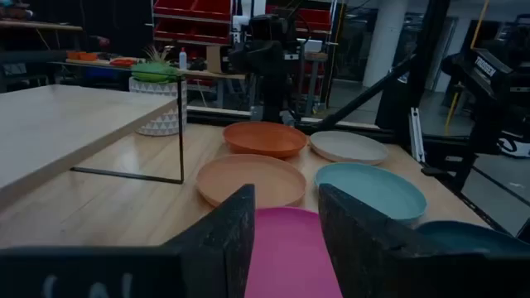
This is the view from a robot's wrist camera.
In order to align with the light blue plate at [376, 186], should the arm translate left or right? Right.
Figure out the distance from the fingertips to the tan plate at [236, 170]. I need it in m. 0.40 m.
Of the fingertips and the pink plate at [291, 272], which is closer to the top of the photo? The fingertips.
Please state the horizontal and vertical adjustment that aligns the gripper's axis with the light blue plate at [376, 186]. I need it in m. 0.19 m to the right, 0.17 m down.
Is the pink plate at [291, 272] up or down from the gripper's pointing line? Down.
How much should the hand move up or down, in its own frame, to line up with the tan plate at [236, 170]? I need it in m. 0.15 m down.
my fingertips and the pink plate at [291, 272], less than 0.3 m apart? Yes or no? Yes.
